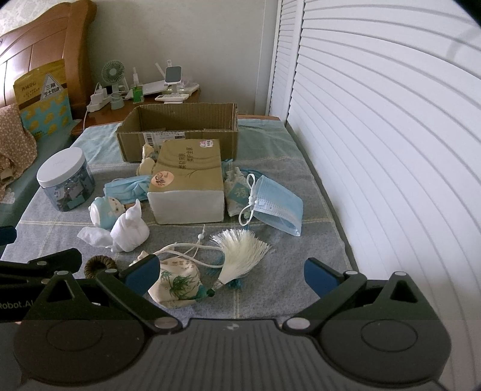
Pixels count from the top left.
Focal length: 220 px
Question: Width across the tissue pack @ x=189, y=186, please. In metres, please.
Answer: 0.092

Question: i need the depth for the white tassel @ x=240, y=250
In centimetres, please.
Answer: 26.4

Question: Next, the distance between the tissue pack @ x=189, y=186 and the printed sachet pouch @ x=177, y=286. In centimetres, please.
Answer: 11.9

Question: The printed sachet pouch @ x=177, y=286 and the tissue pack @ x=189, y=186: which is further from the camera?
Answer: tissue pack

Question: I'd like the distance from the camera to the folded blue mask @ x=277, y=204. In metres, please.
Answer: 0.272

